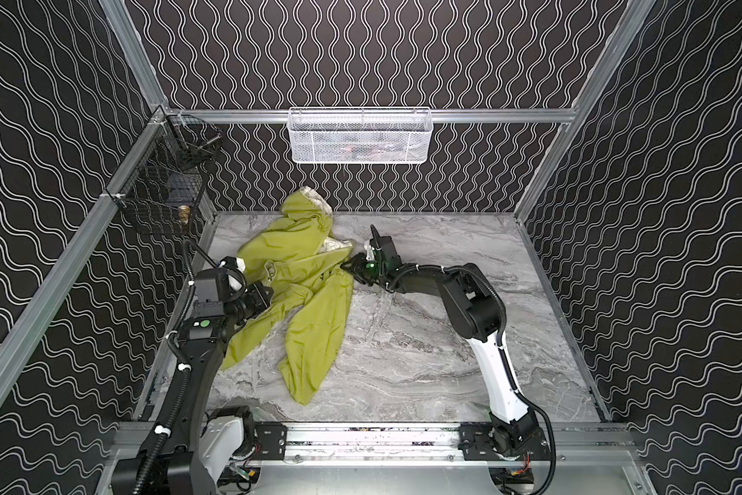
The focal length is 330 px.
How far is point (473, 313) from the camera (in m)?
0.612
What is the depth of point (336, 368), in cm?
86.9
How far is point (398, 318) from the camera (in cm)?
96.0
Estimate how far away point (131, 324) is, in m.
0.813
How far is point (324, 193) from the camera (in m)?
1.192
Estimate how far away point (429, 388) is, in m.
0.840
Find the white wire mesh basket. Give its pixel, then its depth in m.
(400, 139), 0.960 m
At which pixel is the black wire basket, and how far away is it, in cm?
(161, 185), 94.9 cm
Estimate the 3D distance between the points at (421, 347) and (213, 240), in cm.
78.1
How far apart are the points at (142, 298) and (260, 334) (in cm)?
32.1
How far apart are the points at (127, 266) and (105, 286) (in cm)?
7.6
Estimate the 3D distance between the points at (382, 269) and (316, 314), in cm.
22.4
